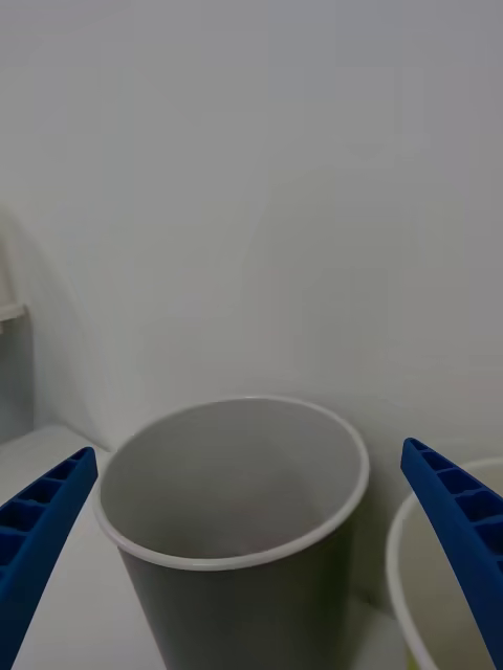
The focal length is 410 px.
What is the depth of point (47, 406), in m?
0.83
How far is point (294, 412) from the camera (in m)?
0.39
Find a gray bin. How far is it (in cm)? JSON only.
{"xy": [236, 523], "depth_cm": 42.5}
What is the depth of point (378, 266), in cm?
32.7
